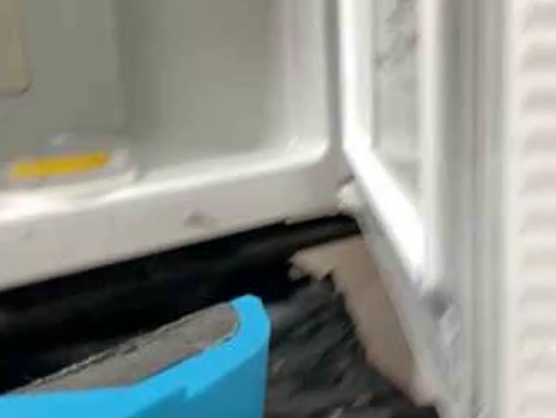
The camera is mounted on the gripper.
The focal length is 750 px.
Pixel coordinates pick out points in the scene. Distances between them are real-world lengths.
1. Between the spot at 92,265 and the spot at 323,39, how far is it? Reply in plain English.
Going straight from the spot at 323,39 to the spot at 92,265 covers 0.191 m.
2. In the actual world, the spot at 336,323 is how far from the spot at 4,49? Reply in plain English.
A straight line from the spot at 336,323 to the spot at 4,49 would be 0.359 m long.
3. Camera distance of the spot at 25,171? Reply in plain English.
The camera is separated from the spot at 25,171 by 0.354 m.
